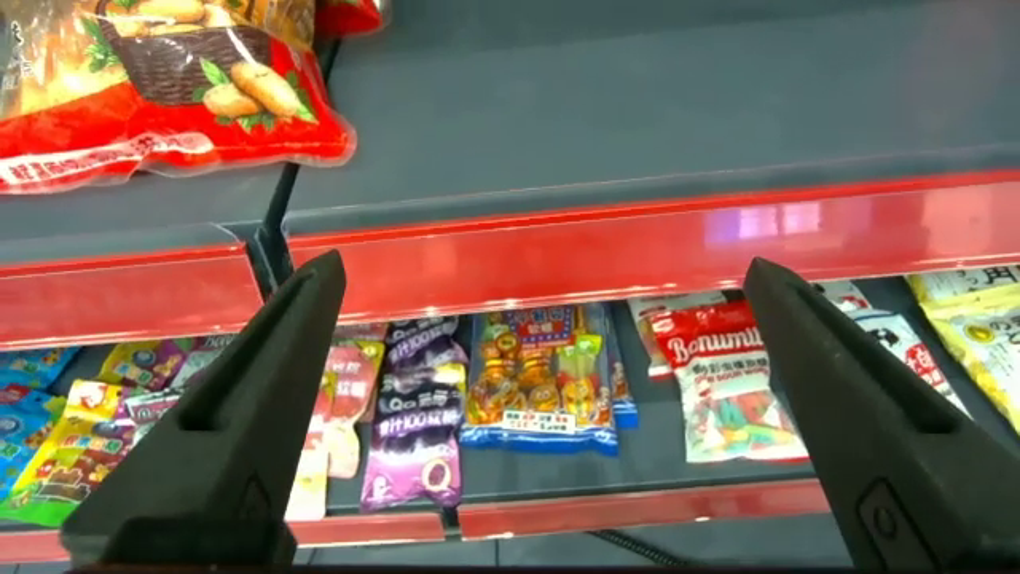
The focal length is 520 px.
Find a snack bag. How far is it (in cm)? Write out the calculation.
Pixel: (539, 397)
Endpoints: (472, 374), (609, 381)
Size in the image = √((609 − 472)² + (381 − 374)²) = 137 px
Physical size ≈ 14.6 cm
Depth = focal length × physical size / size in the image = 520 × 14.6 / 137 = 55.4 cm
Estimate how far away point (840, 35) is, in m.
0.255
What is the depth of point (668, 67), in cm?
25.0
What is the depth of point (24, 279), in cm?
21.3
